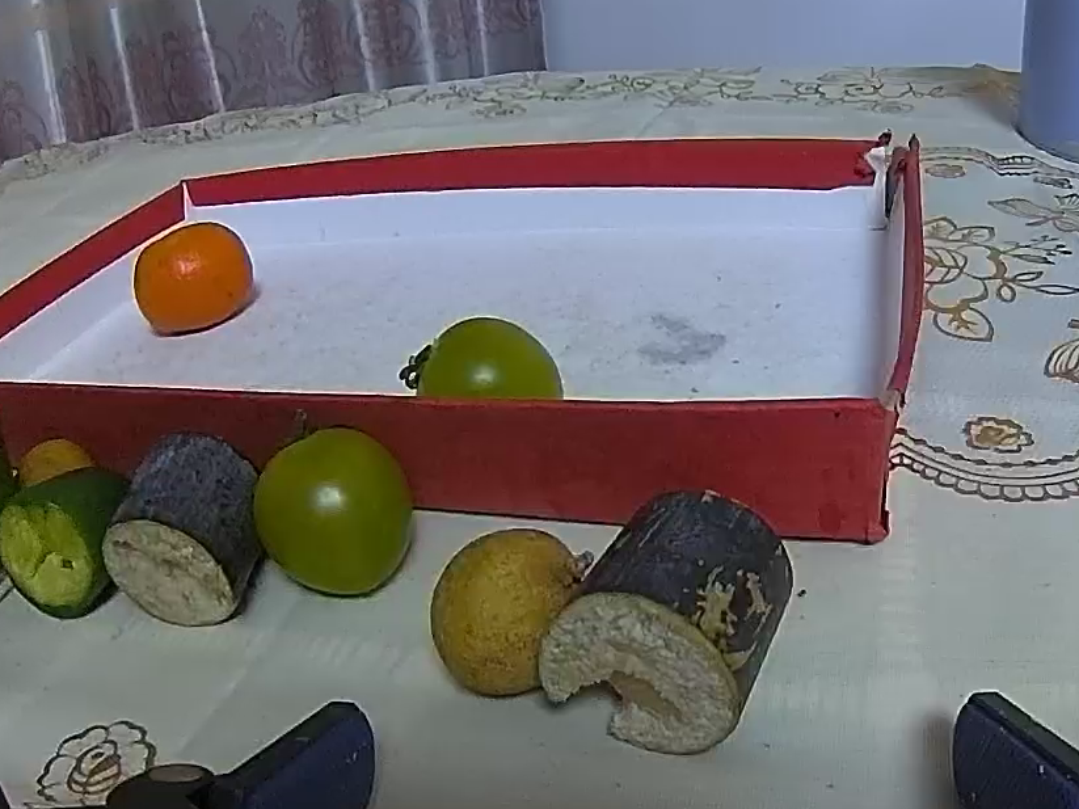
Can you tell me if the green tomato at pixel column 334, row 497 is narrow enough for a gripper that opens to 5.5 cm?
yes
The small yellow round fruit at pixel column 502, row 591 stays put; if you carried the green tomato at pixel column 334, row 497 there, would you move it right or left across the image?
right
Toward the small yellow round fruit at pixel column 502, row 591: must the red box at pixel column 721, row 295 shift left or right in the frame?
left
